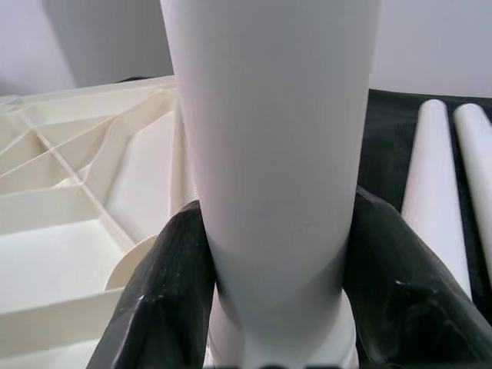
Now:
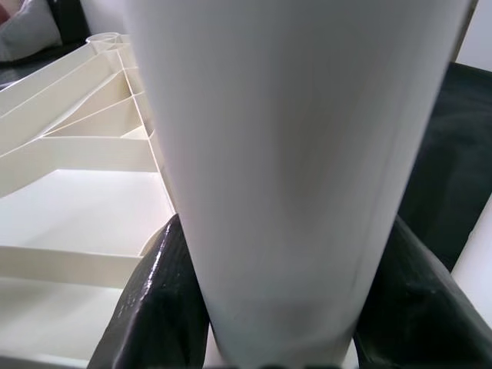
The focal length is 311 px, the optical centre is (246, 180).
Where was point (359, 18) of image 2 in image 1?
out of view
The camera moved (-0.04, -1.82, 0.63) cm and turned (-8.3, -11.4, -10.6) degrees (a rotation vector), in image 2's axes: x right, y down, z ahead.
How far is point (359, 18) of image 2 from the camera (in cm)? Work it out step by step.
Same point in image 1: out of view, so can't triangulate
Depth by eye ≈ 4.3 cm
